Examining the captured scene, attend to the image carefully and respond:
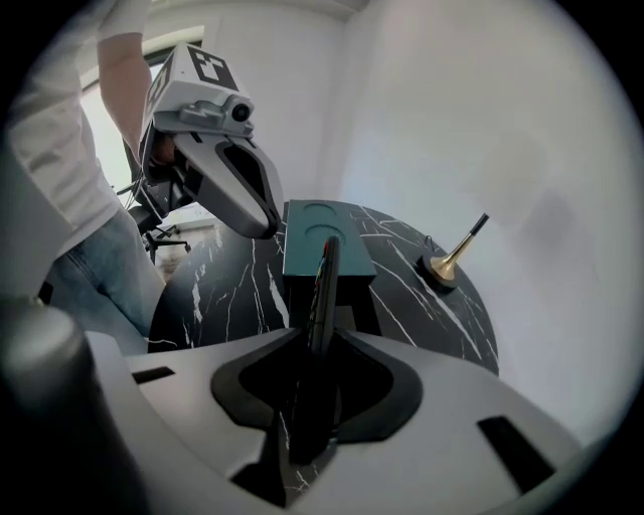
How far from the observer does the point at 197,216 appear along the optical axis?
4.297 ft

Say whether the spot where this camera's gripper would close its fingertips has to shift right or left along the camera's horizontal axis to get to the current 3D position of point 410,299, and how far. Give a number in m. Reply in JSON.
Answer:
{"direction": "right", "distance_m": 0.192}

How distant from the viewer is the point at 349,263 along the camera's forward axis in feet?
0.794

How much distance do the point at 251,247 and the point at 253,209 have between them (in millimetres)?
263

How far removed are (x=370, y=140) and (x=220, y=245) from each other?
88.1cm

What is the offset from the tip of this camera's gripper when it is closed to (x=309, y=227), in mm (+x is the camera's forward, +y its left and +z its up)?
(189, 20, 108)

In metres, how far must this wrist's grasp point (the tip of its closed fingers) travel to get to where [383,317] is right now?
0.199

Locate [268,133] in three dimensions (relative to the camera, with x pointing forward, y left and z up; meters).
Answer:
(1.028, 0.460, 1.024)

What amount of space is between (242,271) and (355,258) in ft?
0.713

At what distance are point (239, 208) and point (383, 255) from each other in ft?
1.187

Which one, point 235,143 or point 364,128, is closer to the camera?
point 235,143

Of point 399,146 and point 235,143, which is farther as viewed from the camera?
point 399,146

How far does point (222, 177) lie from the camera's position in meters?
0.076

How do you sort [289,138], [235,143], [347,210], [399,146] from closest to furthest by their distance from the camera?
[235,143] → [347,210] → [399,146] → [289,138]

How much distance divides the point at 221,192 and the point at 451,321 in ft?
1.420

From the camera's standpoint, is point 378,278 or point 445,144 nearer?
point 378,278

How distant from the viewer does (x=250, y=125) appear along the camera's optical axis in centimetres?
12.1

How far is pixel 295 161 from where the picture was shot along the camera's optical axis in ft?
4.184

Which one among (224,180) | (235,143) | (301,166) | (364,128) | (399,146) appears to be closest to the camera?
(224,180)

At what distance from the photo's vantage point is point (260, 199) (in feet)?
0.313

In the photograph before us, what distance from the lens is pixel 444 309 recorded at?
285mm

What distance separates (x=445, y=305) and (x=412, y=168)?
54.1cm

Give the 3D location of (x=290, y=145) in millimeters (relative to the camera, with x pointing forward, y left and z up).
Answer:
(1157, 291, 976)

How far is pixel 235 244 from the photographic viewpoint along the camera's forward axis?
32.4 cm

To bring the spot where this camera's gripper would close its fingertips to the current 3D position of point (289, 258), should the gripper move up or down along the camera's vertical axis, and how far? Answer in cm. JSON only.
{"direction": "up", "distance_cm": 5.0}

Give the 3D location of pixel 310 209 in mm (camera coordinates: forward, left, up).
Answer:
(348, 30, 108)

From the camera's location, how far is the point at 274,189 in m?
0.115
